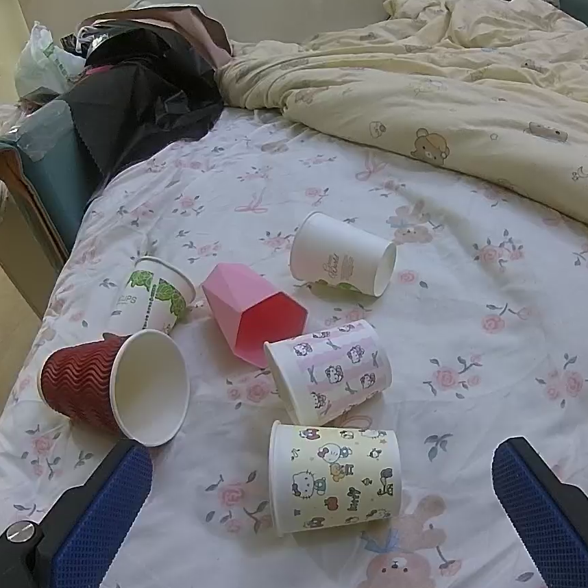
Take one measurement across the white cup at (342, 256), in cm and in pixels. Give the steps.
Physical size ≈ 5.6 cm
Endpoints: (332, 284), (354, 227)
Size in pixels = √((354 − 332)² + (284 − 227)²) = 61 px
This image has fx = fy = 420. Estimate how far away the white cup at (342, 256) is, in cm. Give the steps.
Distance from the camera = focal length × physical size / size in pixels = 420 × 5.6 / 61 = 38.6 cm
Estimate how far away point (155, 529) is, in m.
0.254
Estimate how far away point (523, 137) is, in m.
0.420
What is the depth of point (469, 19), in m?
0.850
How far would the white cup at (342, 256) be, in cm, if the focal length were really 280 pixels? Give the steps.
Distance from the camera = focal length × physical size / size in pixels = 280 × 5.6 / 61 = 25.7 cm
